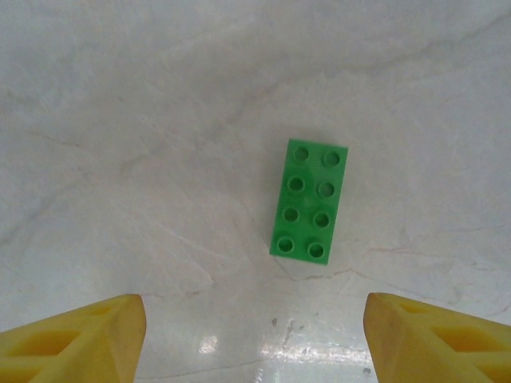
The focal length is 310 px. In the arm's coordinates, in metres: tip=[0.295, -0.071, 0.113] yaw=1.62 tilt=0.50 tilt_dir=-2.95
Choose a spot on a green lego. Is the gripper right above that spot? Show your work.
Green lego: at (314, 165)
Spot straight below the gripper: (264, 257)
Error right in the image ≈ 0.028 m
Error up in the image ≈ 0.052 m
Image right, in the arm's axes = (cos(yaw), sin(yaw)) = (cos(1.62), sin(1.62)) = (-0.049, 0.999)
Image up, in the arm's axes = (-sin(yaw), cos(yaw)) = (-0.999, -0.049)
Move = error right × image right + error up × image up = 0.028 × (-0.049, 0.999) + 0.052 × (-0.999, -0.049) = (-0.053, 0.025) m
New position = tip + move = (0.295, -0.071) + (-0.053, 0.025) = (0.242, -0.046) m
Length of the move = √((-0.053)² + 0.025²) = 0.059 m
Lined up (within 0.02 m)? 0.059 ≥ 0.02, so no
